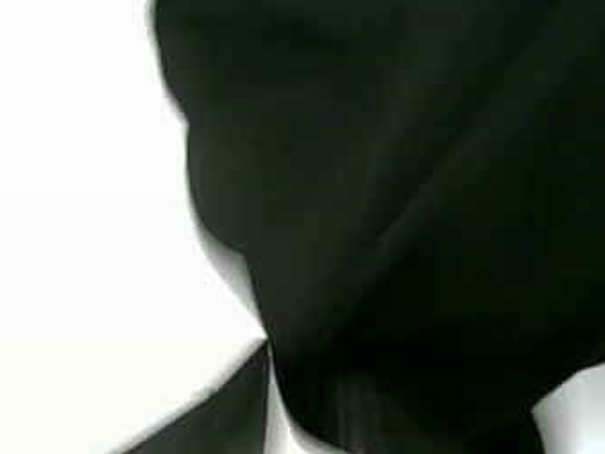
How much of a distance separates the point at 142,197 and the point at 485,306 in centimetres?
17.7

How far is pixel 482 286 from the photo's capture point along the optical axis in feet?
0.653

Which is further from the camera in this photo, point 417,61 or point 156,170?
point 156,170

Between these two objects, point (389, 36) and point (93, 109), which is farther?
point (93, 109)

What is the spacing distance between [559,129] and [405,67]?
0.157 ft

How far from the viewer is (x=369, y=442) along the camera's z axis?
0.088 meters

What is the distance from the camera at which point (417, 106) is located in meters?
0.201

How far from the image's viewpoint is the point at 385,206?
199 mm

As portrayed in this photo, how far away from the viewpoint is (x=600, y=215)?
0.207m

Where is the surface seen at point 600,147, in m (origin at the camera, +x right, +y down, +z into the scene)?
(0.086, -0.023, 0.201)

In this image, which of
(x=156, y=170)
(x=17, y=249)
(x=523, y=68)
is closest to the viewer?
(x=523, y=68)

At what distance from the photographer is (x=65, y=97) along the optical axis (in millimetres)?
315

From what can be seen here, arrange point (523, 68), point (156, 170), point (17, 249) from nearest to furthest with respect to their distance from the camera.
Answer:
1. point (523, 68)
2. point (156, 170)
3. point (17, 249)

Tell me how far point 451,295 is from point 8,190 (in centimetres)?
23.9

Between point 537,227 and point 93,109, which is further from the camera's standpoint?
point 93,109

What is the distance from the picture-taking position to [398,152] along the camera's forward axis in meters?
0.199

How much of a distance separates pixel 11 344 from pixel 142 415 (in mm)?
84

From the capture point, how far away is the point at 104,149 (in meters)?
0.317

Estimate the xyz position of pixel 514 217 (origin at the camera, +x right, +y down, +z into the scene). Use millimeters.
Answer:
(61, -3, 199)

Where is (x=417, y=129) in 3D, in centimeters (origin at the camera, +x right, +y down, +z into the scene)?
(3.3, -2.7, 20.0)

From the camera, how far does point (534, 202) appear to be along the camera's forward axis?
200 millimetres

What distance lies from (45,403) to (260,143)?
24.5 centimetres

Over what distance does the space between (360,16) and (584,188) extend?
0.087 metres
